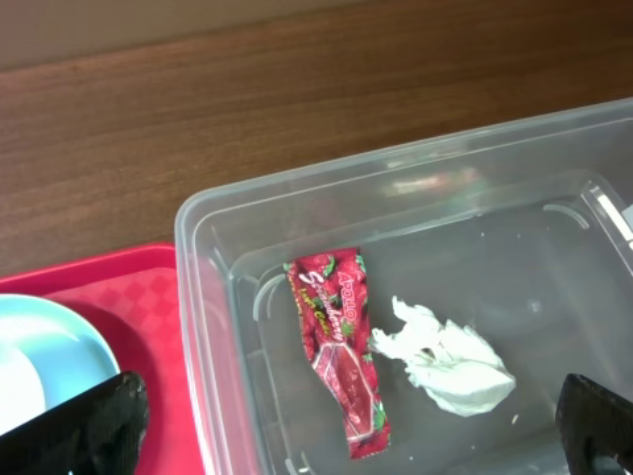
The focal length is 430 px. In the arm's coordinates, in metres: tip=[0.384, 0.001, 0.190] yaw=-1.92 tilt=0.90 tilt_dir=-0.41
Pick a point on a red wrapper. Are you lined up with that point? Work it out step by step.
Red wrapper: pixel (344, 348)
Going straight down, the gripper lands at: (329, 431)
Error right in the image ≈ 0.009 m
Error up in the image ≈ 0.049 m
Image right, in the arm's axes = (cos(yaw), sin(yaw)) = (cos(-1.92), sin(-1.92)) = (-0.342, -0.940)
Image up, in the arm's axes = (-sin(yaw), cos(yaw)) = (0.940, -0.342)
Move = error right · image right + error up · image up = 0.009 · (-0.342, -0.940) + 0.049 · (0.940, -0.342) = (0.043, -0.025) m
Target = tip + move = (0.384, 0.001) + (0.043, -0.025) = (0.427, -0.024) m
Distance to move = √(0.043² + (-0.025)²) = 0.050 m
Lined up (within 0.02 m)? 0.050 ≥ 0.02, so no
